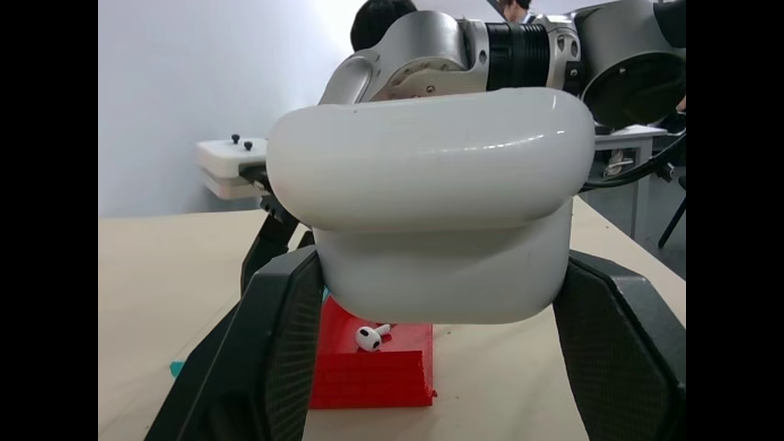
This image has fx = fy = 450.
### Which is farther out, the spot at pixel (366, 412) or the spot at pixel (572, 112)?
the spot at pixel (366, 412)

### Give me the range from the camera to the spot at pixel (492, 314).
~87 mm

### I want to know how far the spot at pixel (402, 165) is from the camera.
~73 mm

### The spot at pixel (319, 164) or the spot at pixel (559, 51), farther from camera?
the spot at pixel (559, 51)

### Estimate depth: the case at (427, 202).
~74 mm

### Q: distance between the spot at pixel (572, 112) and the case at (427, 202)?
~28 mm

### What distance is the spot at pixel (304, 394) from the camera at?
~78 mm

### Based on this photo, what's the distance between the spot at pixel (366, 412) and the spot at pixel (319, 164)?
~245 mm

